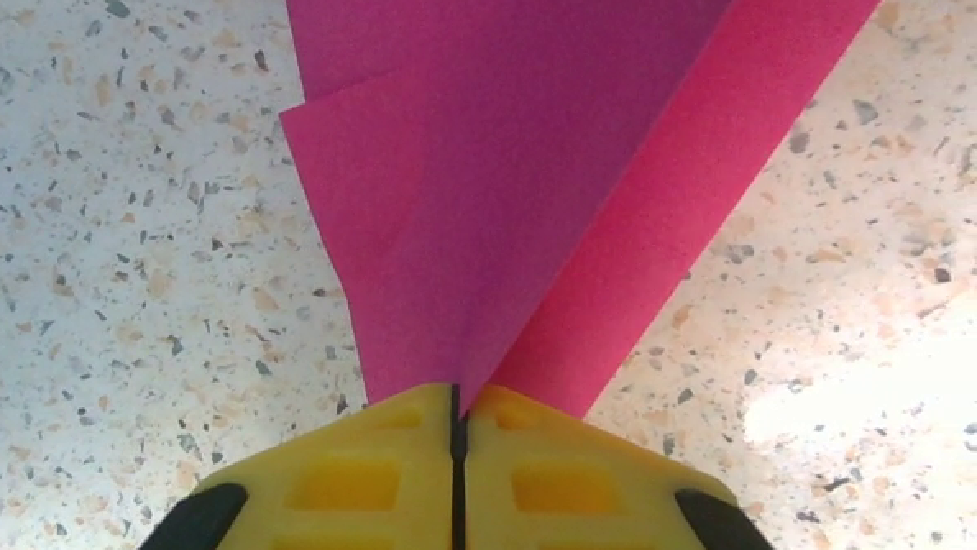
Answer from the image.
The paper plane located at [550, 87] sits 5 cm from the gripper's fingertips.
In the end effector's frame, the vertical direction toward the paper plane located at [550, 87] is up.
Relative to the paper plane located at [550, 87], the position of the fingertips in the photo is lower.
